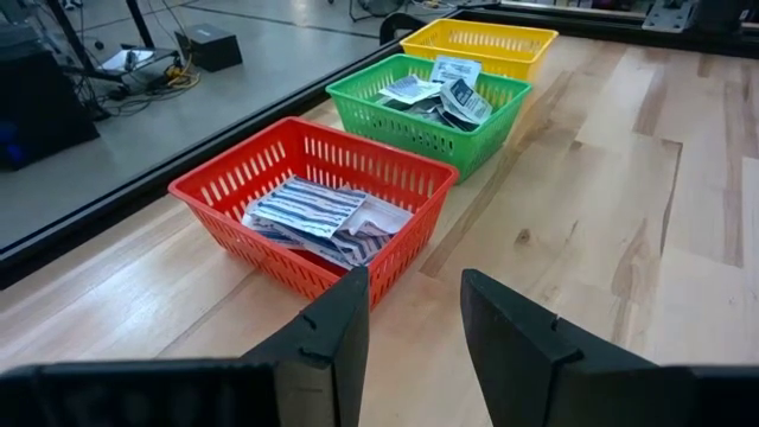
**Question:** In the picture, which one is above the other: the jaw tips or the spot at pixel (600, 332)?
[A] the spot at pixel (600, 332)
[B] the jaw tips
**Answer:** [B]

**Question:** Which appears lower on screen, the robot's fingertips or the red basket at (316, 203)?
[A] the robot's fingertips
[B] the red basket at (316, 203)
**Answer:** [A]

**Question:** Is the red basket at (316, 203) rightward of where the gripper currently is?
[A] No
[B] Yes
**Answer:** [A]

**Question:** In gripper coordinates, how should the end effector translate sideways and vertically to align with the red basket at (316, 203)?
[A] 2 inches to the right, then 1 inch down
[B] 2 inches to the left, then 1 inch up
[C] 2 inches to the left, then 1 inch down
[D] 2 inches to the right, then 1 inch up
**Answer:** [C]

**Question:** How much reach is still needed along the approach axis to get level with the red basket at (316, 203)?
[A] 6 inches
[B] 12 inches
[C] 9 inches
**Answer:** [A]

